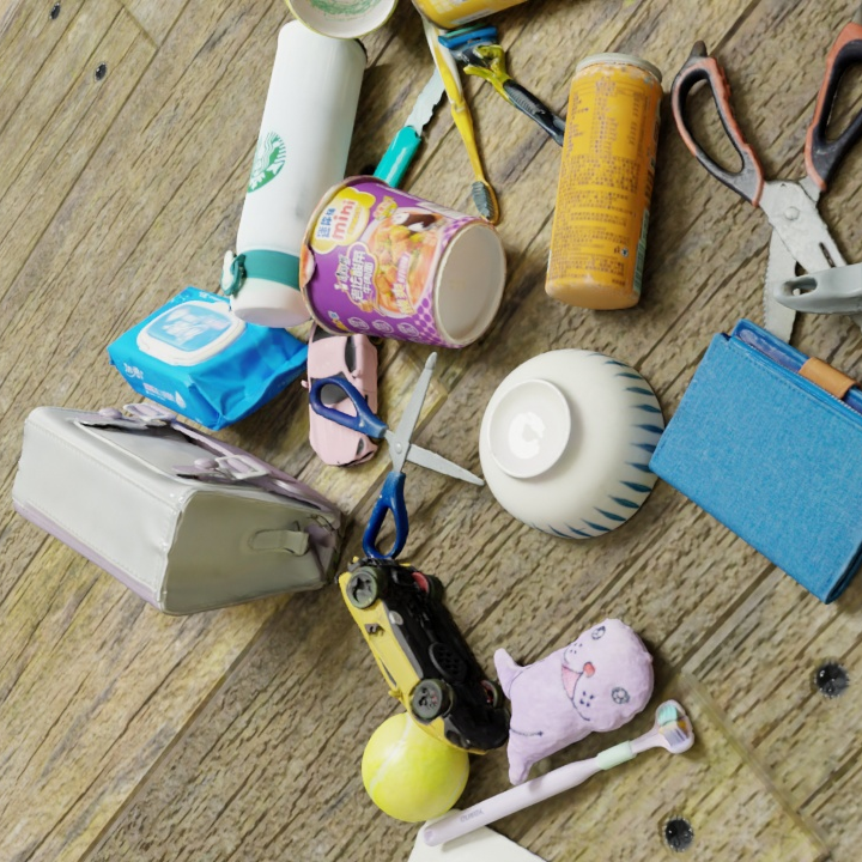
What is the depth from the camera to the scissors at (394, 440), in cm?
72.0
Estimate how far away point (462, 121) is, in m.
0.762
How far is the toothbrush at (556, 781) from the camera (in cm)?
64.2
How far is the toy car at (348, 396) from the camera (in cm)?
78.3
